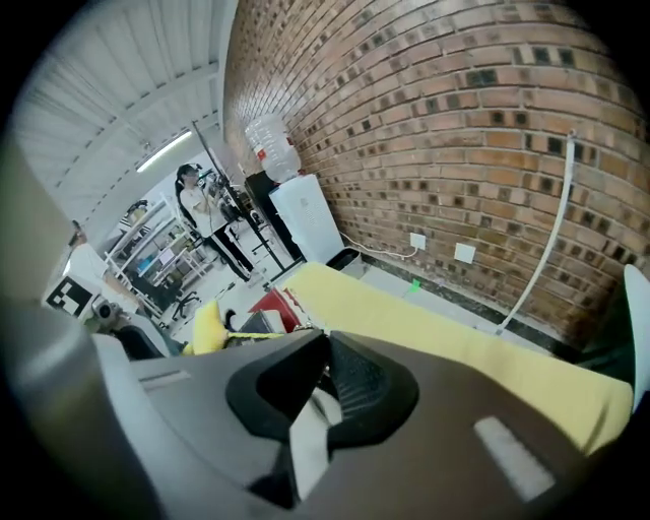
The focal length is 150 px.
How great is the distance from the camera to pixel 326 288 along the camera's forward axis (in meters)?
0.264

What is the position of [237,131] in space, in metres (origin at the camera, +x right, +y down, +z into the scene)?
(-1.434, -1.948, 1.796)

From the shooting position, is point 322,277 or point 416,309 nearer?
point 416,309

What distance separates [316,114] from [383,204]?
2.143 ft

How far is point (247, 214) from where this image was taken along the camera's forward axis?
1.238 metres

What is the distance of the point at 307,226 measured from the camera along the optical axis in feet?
3.354

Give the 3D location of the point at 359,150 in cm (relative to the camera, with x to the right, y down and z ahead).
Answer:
(15.3, -53.5, 68.5)

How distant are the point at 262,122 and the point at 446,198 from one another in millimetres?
1040

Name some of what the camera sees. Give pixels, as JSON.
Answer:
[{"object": "white strip", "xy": [310, 441]}]

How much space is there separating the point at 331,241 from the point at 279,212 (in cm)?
44.7

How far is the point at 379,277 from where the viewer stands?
114.6 centimetres

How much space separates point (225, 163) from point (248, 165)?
126.9 cm

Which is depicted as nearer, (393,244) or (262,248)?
(393,244)

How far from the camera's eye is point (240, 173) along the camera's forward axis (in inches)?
122.77

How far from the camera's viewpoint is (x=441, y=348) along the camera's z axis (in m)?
0.128

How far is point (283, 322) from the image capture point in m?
0.226

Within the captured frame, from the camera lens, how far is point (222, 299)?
1.814 meters

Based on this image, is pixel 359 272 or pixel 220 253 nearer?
pixel 359 272
